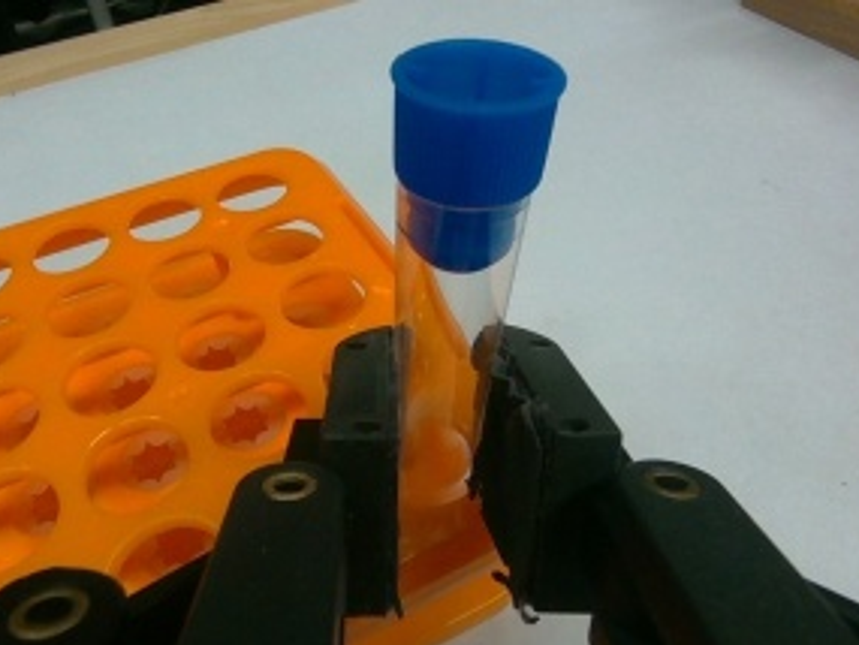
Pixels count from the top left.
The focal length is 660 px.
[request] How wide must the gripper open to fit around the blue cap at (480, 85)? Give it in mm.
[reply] My estimate is 12 mm.
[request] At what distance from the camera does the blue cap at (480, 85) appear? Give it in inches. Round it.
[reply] It's roughly 2 in from the lens.
